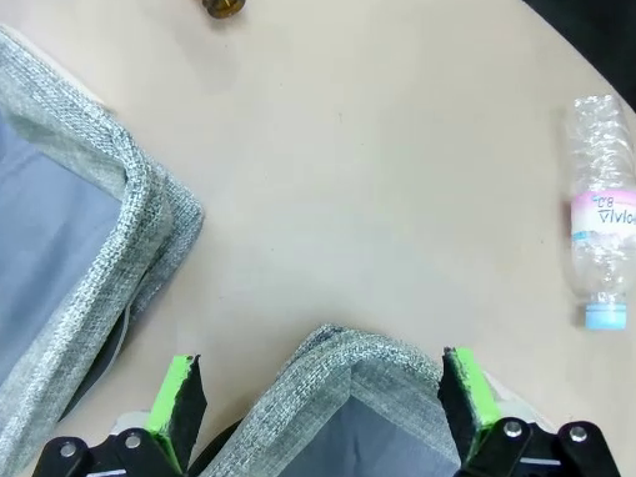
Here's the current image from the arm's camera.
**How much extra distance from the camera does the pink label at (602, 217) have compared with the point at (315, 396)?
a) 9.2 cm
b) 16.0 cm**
a) 9.2 cm

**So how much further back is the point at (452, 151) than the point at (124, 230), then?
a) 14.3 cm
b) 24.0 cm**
a) 14.3 cm

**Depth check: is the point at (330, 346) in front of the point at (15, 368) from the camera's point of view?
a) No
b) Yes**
b) Yes

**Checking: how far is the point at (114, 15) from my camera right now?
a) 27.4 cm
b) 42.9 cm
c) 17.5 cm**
a) 27.4 cm

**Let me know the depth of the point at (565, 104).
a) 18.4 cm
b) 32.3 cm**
b) 32.3 cm

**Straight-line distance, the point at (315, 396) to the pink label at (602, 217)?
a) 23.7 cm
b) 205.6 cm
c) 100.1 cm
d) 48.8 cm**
a) 23.7 cm

